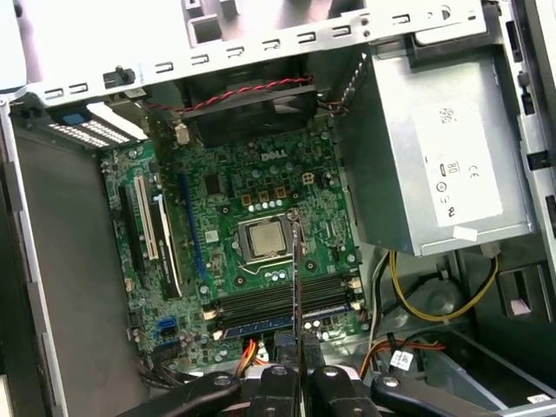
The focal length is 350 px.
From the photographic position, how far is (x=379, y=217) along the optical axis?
0.28 metres

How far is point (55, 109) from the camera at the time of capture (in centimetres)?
22.7

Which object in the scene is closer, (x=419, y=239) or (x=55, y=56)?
(x=419, y=239)

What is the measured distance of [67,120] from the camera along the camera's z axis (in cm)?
23.8

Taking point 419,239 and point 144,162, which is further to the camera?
point 144,162

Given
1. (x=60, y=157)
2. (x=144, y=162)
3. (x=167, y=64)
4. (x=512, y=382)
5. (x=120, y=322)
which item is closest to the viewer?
(x=167, y=64)

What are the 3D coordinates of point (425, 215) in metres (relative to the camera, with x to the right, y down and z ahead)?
(0.095, 0.002, 0.220)

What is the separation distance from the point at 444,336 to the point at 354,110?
0.24 metres

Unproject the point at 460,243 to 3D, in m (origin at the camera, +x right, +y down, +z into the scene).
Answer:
(0.118, 0.020, 0.219)

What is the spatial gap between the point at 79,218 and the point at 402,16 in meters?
0.30

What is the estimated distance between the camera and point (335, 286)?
1.163ft

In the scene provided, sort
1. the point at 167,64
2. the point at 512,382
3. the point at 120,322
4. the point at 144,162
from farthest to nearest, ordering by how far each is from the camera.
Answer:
the point at 144,162 → the point at 120,322 → the point at 512,382 → the point at 167,64

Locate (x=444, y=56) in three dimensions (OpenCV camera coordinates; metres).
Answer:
(0.106, -0.098, 0.216)

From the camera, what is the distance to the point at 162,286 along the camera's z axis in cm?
35.8

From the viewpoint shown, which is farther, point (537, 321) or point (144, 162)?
point (144, 162)

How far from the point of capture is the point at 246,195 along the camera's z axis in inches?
14.00

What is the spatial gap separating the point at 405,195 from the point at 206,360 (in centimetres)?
26.3

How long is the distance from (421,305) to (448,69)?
24.5cm

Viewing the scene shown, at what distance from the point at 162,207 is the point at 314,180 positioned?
0.16 m

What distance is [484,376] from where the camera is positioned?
0.27m

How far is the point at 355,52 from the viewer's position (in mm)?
232

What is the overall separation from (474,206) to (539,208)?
0.120 ft

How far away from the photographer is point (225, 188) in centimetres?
36.2
